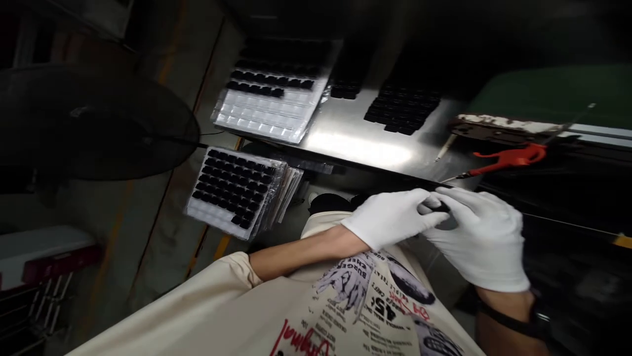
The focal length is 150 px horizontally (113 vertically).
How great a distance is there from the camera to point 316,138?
641 mm

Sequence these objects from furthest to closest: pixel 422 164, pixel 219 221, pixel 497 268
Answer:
pixel 219 221 > pixel 422 164 > pixel 497 268

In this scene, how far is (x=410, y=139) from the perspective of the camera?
0.588m

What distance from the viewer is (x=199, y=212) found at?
0.896 meters

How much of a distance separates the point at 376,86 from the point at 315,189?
1079mm

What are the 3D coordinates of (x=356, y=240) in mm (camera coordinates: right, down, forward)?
(56, 106, 203)

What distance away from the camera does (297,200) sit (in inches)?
52.81

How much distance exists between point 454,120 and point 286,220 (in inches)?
49.68

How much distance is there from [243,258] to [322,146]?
21.32 inches

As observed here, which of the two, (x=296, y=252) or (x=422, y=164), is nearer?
(x=296, y=252)

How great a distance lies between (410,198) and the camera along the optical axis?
206 millimetres

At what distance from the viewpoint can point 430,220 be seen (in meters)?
0.217

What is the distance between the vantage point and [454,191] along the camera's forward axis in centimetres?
23.2

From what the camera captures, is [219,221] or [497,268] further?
[219,221]

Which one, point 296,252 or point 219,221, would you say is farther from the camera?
point 219,221

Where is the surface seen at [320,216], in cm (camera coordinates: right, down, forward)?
(2.1, 15.9, 50.2)

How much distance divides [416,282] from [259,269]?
0.240 meters

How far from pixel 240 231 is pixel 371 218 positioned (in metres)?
0.823

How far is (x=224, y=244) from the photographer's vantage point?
1814 mm

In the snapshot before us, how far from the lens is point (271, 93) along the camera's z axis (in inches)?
26.15

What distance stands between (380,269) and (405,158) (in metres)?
0.528

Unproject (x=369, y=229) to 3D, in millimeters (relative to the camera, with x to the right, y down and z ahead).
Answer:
(72, 86, 200)

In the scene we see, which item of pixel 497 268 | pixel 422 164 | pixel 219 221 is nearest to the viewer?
pixel 497 268
